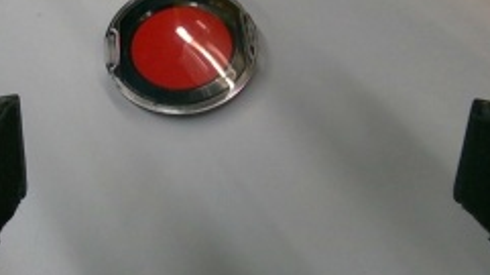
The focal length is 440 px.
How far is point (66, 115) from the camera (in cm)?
17.1
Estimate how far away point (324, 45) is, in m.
0.18
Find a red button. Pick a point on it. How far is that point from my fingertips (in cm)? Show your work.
Where the fingertips would meet: pixel (229, 101), depth ≈ 11.2 cm
Red button: pixel (181, 39), depth ≈ 18.0 cm
Forward = object depth − fingertip depth = 18.0 − 11.2 = 6.8 cm
Right of the fingertips ≈ -1.4 cm
Down from the fingertips ≈ -2.1 cm
Straight-line distance = √(forward² + right² + down²) = √(6.8² + (-1.4)² + (-2.1)²) = 7.3 cm
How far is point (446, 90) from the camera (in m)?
0.17
